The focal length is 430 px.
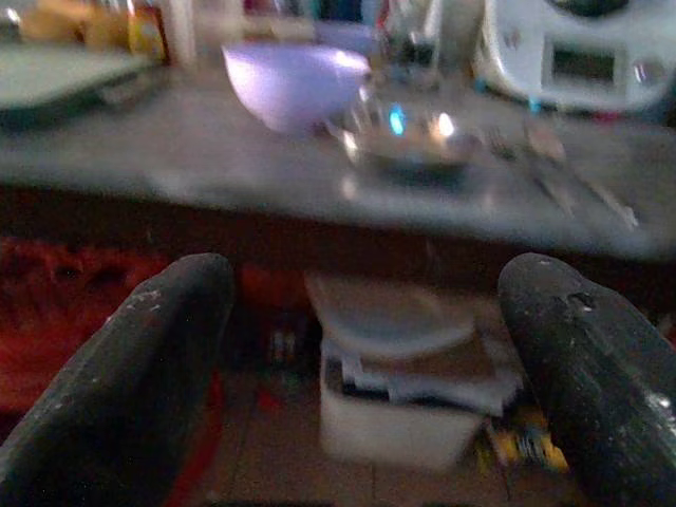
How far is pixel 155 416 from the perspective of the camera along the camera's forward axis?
65mm

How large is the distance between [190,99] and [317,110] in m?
0.184

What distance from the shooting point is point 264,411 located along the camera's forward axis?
0.962 meters

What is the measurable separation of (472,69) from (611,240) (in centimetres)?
57.4

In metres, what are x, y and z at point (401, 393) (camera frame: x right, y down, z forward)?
(0.107, 0.249, 0.783)

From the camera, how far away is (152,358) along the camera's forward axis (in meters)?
0.065

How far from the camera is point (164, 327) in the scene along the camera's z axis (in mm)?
69

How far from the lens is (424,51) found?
2.641ft

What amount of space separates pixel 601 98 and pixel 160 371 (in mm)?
771

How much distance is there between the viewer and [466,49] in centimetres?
81.5

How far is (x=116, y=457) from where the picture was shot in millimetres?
59

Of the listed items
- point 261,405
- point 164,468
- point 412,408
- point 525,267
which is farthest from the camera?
point 261,405

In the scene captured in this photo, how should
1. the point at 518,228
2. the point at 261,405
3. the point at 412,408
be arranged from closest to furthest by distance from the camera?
the point at 518,228, the point at 412,408, the point at 261,405

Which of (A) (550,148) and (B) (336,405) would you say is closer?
(A) (550,148)

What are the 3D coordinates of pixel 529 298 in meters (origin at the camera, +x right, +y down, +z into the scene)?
(0.038, 0.009, 0.088)

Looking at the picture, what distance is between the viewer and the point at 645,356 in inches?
2.43

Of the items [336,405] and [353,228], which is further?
[336,405]

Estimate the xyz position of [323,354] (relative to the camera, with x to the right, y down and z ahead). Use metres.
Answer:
(-0.035, 0.181, 0.794)

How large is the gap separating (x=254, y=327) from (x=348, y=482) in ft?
1.219

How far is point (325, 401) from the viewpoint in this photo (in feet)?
2.679

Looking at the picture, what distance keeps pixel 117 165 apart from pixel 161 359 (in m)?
0.333

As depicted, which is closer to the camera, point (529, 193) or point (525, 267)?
point (525, 267)

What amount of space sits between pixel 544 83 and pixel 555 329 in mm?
705
